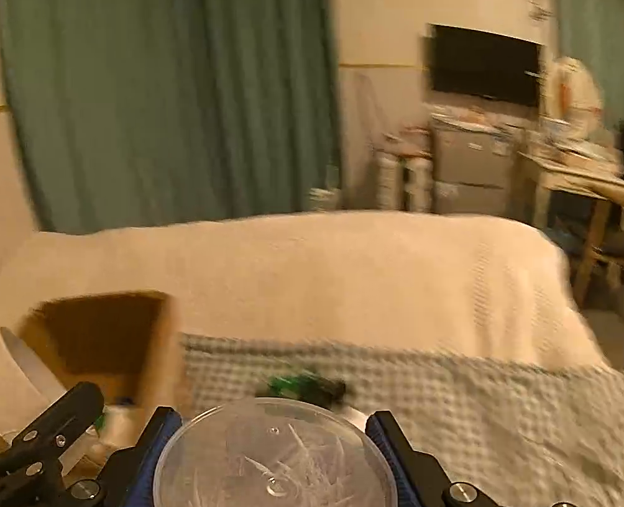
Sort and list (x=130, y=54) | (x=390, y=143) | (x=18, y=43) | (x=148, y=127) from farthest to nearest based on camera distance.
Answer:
(x=390, y=143) → (x=148, y=127) → (x=130, y=54) → (x=18, y=43)

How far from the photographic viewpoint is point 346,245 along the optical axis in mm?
710

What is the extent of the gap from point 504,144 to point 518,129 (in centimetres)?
33.1

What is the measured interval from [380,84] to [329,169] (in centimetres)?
65.6

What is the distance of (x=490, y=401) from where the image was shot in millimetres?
447

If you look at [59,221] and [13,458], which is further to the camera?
[59,221]

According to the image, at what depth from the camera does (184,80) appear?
7.033 ft

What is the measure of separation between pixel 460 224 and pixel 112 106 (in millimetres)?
1459

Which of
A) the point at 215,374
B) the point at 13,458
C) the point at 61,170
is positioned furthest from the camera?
the point at 61,170

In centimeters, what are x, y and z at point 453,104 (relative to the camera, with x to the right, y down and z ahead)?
(85.5, -91.8, 208.9)

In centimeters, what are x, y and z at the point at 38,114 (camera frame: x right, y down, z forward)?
(-88.6, -51.6, 98.7)

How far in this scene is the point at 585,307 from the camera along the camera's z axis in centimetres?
174.3

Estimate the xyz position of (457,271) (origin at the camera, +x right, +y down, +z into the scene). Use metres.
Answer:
(0.265, 0.025, 0.666)

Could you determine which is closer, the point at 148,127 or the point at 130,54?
the point at 130,54

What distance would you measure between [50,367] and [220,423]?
20.18 inches

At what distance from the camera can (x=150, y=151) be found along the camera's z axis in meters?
1.76

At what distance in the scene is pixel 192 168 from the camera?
7.441 feet

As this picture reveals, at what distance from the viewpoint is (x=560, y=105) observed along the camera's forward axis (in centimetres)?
187.3

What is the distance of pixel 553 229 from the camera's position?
1.89m

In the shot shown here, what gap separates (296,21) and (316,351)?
7.230 ft

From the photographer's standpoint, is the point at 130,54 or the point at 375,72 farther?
the point at 375,72

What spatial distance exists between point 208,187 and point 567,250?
2.31 m

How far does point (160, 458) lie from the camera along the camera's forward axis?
0.282 ft
